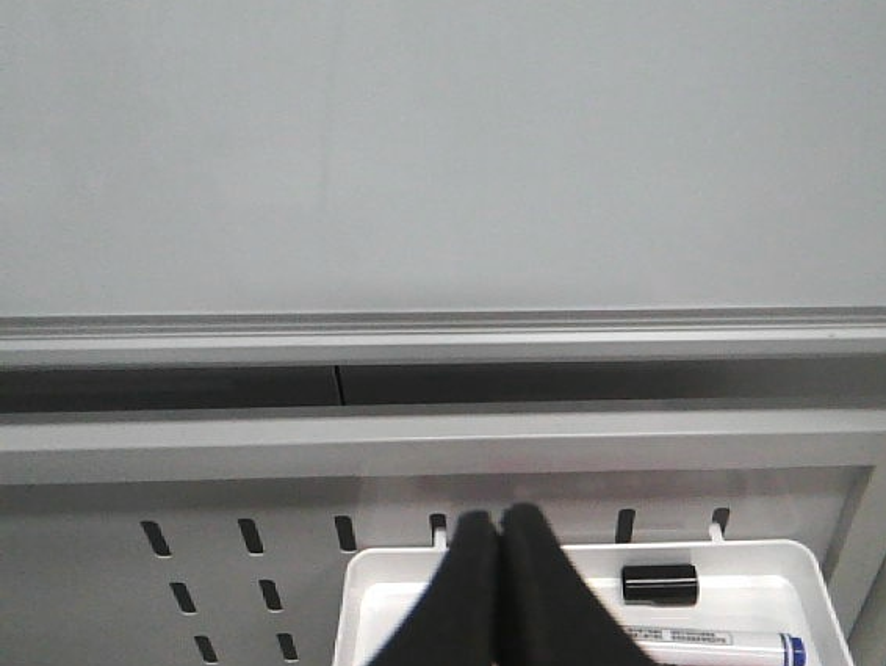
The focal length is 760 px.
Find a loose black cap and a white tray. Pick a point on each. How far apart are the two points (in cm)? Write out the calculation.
Loose black cap: at (659, 583), depth ≈ 32.5 cm
White tray: at (814, 616), depth ≈ 30.9 cm
Difference in the image plane ≈ 5.9 cm
Depth difference = 32.5 - 30.9 = 1.6 cm
Total distance = √(difference in the image plane² + depth difference²) = √(5.9² + 1.6²) = 6.1 cm
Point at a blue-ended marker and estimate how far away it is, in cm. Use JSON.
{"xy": [711, 644], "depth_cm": 30.3}
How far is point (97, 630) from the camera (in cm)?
36.7
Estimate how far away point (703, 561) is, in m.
0.332
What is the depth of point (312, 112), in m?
0.210
